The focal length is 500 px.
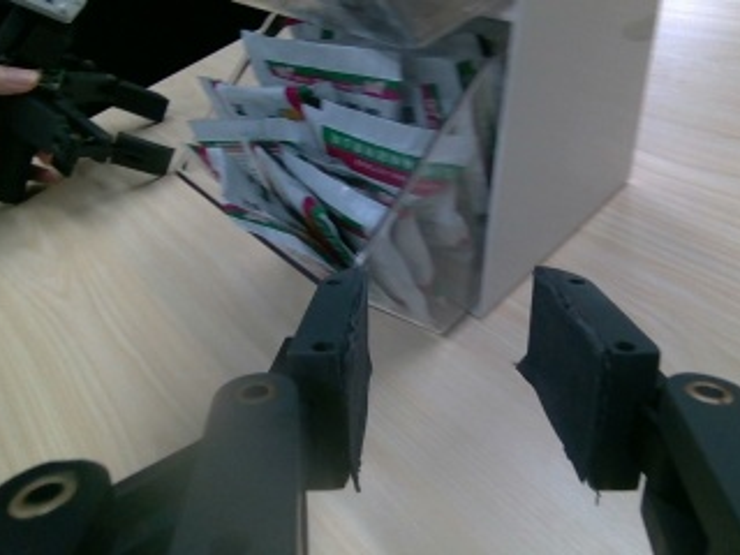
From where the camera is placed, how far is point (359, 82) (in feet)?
0.601

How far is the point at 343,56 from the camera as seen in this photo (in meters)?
0.180

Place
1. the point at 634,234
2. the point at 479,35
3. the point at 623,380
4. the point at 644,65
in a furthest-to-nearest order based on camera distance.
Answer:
the point at 634,234
the point at 644,65
the point at 479,35
the point at 623,380

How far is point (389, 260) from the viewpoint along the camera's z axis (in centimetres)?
19.0

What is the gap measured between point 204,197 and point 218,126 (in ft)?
0.486

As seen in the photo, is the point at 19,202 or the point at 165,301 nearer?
the point at 165,301

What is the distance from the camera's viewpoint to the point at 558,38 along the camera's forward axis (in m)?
0.174

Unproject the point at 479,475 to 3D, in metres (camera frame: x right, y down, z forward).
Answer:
(0.043, 0.076, 0.192)

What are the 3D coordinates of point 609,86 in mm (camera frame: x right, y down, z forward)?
(105, -84, 212)

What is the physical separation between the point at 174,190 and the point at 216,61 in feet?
0.717

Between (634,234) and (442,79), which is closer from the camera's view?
(442,79)

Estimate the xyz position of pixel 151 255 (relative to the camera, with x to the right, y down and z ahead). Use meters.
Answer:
(-0.140, -0.014, 0.334)

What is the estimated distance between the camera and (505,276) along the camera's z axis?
23.2 centimetres

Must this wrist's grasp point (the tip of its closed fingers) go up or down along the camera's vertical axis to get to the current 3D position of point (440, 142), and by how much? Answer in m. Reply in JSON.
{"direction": "up", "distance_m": 0.052}

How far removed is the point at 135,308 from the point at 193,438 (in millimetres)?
104

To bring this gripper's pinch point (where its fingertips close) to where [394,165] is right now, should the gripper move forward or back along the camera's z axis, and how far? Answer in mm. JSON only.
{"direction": "forward", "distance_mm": 74}

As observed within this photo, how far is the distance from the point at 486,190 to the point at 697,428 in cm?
15.0

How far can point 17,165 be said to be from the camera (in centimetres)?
40.2

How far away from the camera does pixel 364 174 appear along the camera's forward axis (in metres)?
0.194

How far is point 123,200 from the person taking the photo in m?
0.387

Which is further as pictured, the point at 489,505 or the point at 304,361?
the point at 489,505

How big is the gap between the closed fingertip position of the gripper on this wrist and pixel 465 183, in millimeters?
92

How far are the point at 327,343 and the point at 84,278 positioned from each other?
1.024 feet

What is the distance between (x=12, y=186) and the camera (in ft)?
1.340

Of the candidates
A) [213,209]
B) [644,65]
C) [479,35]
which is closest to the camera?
[479,35]

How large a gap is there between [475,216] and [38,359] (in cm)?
25.7

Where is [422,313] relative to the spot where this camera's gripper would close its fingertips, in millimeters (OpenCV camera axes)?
(6, 9, 106)
